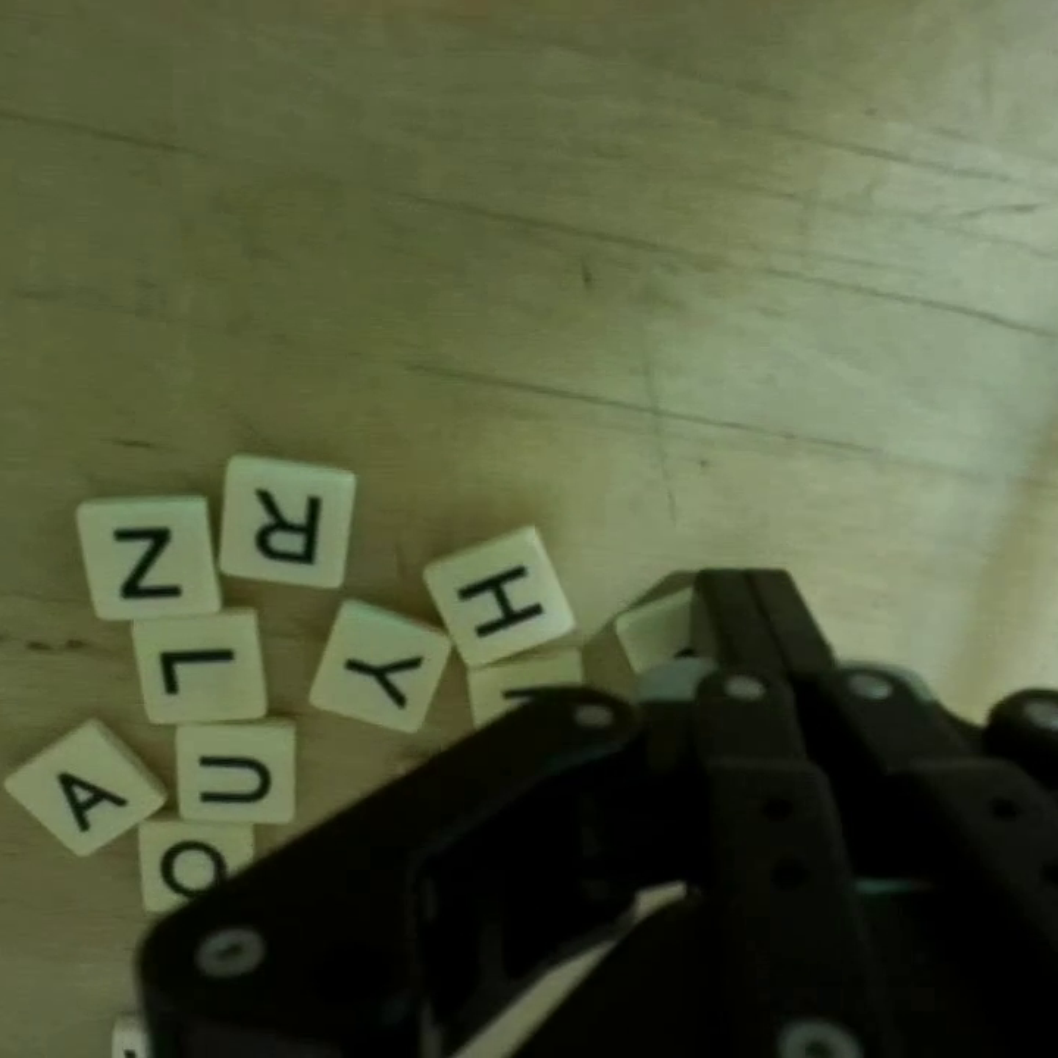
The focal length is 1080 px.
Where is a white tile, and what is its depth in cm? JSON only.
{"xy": [492, 582], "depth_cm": 16.6}
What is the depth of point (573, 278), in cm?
15.5
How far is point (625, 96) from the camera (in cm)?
14.6
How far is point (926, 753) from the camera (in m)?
0.111
